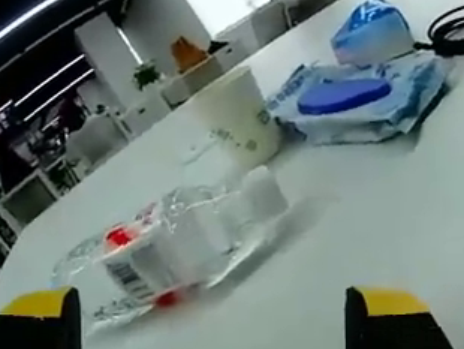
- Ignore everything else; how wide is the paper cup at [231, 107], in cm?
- 5.5 centimetres
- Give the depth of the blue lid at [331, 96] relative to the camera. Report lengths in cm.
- 29.7 centimetres
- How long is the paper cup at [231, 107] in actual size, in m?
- 0.088 metres
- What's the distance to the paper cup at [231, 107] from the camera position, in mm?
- 278 millimetres
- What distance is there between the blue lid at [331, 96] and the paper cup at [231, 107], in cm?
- 10.2 centimetres
